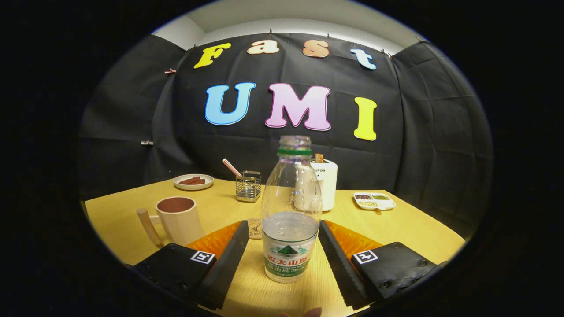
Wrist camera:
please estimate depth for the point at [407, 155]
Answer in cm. From the viewpoint of this photo, the point at [407, 155] is 66.7 centimeters away.
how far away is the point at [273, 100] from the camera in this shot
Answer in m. Relative to the camera, the point at [273, 100] sits at a depth of 0.720 meters.
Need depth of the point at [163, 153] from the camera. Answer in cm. From the lens, the point at [163, 153] is about 75.6 centimeters away.
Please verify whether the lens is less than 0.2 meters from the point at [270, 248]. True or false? true
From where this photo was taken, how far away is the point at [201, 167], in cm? The estimated depth of the point at [201, 167] from the camera is 80.0 centimeters.
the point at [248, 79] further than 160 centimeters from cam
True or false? false
